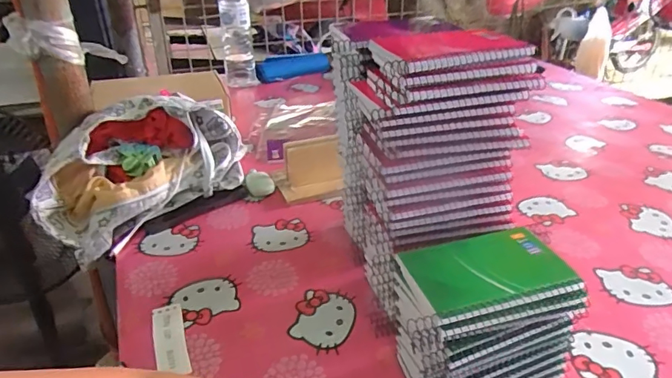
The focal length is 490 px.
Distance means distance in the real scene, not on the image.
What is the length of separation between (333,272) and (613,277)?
0.35 metres

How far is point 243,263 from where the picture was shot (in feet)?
2.08

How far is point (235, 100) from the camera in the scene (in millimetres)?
1202

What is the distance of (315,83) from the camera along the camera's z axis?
4.186ft

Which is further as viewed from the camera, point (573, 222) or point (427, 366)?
point (573, 222)

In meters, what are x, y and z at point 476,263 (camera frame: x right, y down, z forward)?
(0.119, 0.063, 0.409)

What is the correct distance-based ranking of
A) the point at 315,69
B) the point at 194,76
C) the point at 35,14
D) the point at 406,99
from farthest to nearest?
the point at 315,69 → the point at 194,76 → the point at 35,14 → the point at 406,99

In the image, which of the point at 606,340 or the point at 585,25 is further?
the point at 585,25

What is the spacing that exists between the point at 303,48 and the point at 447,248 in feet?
4.49

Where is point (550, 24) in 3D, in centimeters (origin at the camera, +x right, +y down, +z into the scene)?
(75.3, -57.8, 170.7)

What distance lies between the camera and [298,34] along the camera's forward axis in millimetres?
1637

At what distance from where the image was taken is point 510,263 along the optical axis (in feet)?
1.35

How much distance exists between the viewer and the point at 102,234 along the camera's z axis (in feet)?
2.11

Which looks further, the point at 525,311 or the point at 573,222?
the point at 573,222

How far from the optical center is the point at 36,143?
0.96 m

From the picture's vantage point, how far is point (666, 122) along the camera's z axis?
1048mm

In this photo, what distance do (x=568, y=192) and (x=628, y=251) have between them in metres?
0.16

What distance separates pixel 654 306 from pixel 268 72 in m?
1.02

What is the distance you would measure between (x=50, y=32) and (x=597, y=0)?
5.707ft

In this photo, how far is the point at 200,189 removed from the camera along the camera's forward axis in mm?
745

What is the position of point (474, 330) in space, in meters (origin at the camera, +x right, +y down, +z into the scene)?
(0.108, 0.110, 0.379)

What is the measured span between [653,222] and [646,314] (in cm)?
21.7

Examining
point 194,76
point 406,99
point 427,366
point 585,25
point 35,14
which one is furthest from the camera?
point 585,25
